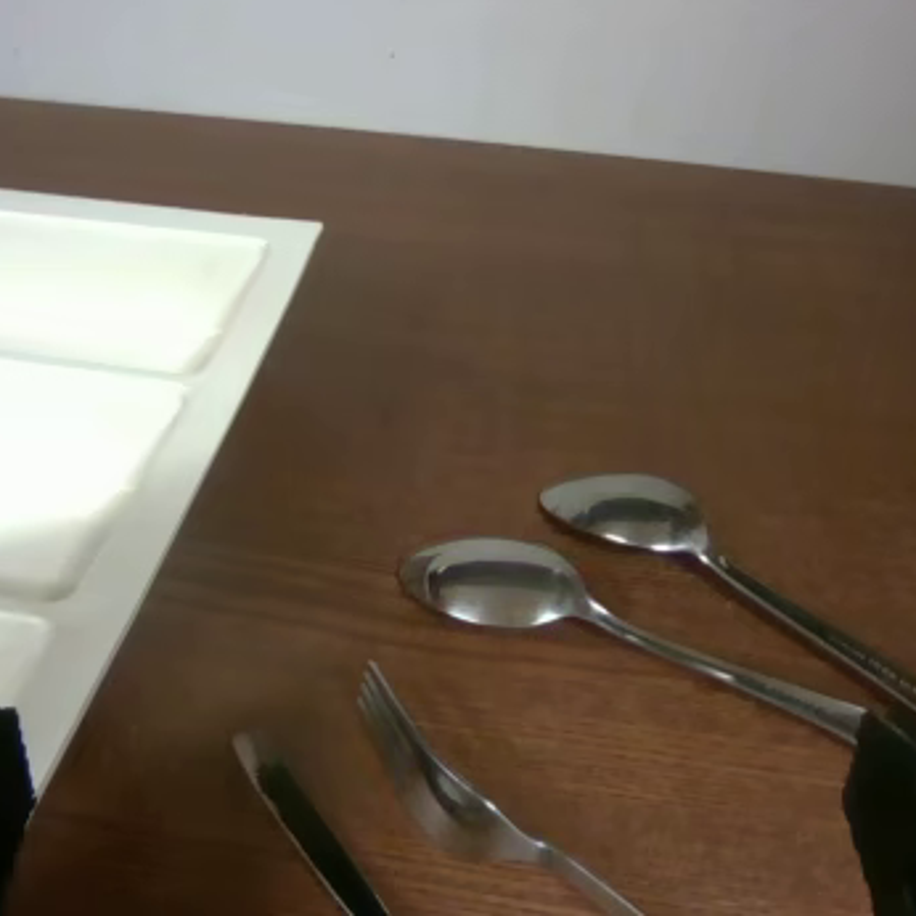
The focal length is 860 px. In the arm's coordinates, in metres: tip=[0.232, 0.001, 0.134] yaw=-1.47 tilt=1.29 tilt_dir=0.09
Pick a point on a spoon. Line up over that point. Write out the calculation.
Spoon: at (634, 509)
Going straight down, the gripper lands: below the picture
Gap right in the picture ≈ 0.085 m
Gap up in the picture ≈ 0.182 m
Picture right, in the arm's axes = (cos(yaw), sin(yaw)) = (cos(-1.47), sin(-1.47)) = (0.101, -0.995)
Picture up, in the arm's axes = (-sin(yaw), cos(yaw)) = (0.995, 0.101)
Move = gap right * picture right + gap up * picture up = 0.085 * (0.101, -0.995) + 0.182 * (0.995, 0.101) = (0.190, -0.066) m
New position = tip + move = (0.232, 0.001) + (0.190, -0.066) = (0.422, -0.065) m
Distance to move = sqrt(0.190^2 + (-0.066)^2) = 0.201 m
Lined up to begin with (within 0.02 m)? 0.201 >= 0.02, so no
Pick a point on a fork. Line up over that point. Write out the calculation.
Fork: at (469, 827)
Going straight down, the gripper lands: below the picture
Gap right in the picture ≈ 0.019 m
Gap up in the picture ≈ 0.060 m
Picture right, in the arm's axes = (cos(yaw), sin(yaw)) = (cos(-1.47), sin(-1.47)) = (0.101, -0.995)
Picture up, in the arm's axes = (-sin(yaw), cos(yaw)) = (0.995, 0.101)
Move = gap right * picture right + gap up * picture up = 0.019 * (0.101, -0.995) + 0.060 * (0.995, 0.101) = (0.062, -0.013) m
New position = tip + move = (0.232, 0.001) + (0.062, -0.013) = (0.294, -0.012) m
Distance to move = sqrt(0.062^2 + (-0.013)^2) = 0.063 m
Lined up to begin with (within 0.02 m)? 0.063 >= 0.02, so no
